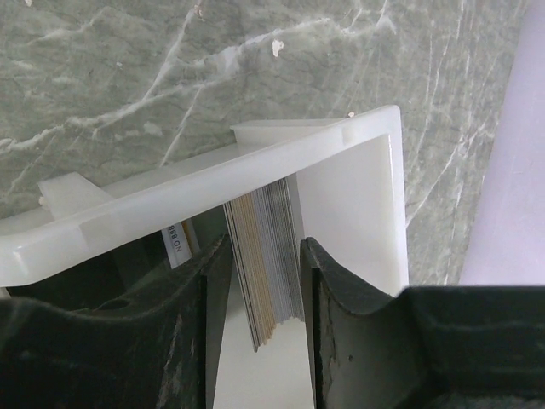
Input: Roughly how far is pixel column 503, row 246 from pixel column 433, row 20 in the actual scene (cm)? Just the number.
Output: 31.1
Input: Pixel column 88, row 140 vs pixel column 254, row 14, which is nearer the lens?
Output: pixel column 88, row 140
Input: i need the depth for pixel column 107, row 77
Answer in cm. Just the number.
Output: 14.2
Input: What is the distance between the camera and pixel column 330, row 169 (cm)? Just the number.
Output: 16.4
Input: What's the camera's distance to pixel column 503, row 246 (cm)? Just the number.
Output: 43.6
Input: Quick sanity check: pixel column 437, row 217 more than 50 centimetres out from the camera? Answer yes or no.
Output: no
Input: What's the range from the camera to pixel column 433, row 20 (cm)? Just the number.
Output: 28.2
